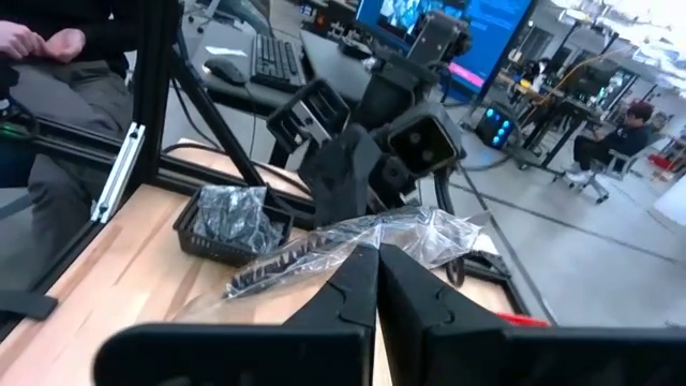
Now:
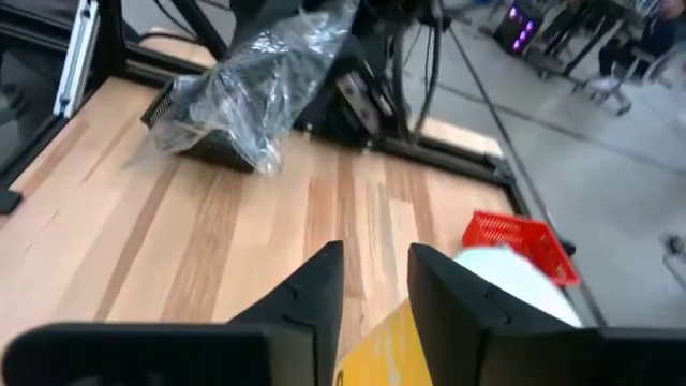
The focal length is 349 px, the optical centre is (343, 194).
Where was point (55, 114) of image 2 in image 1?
[93, 220]
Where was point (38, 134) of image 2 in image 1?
[76, 239]
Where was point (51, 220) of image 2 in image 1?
[83, 325]
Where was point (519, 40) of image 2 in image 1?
[498, 136]
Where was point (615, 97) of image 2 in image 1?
[592, 185]
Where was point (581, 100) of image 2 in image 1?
[561, 188]
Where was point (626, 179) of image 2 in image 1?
[616, 266]
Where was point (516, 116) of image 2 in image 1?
[502, 204]
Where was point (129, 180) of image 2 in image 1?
[157, 280]
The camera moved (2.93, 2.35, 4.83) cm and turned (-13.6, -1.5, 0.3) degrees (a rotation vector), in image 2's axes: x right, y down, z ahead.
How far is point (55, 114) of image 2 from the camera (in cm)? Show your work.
Same point in image 1: (93, 220)
Lens distortion: small
Without the rotation = (93, 220) rotated by (13.6, 1.5, -0.3) degrees = (104, 138)
Shift in x = 104 − 55 = 49 px
Pixels from centre = 104 − 343 = -239 px
Depth = (focal length × move right − pixels from centre × move ahead) / shift = (349 × 2.93 − (-239) × 4.83) / 49 = (1022.57 − (-1154.37)) / 49 = 2176.94 / 49 = 44.4 cm
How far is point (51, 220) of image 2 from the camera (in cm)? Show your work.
Same point in image 1: (83, 325)
Lens distortion: small
Without the rotation = (83, 325) rotated by (13.6, 1.5, -0.3) degrees = (111, 236)
Shift in x = 111 − 51 = 60 px
Pixels from centre = 111 − 343 = -232 px
Depth = (focal length × move right − pixels from centre × move ahead) / shift = (349 × 2.93 − (-232) × 4.83) / 60 = (1022.57 − (-1120.56)) / 60 = 2143.13 / 60 = 35.7 cm
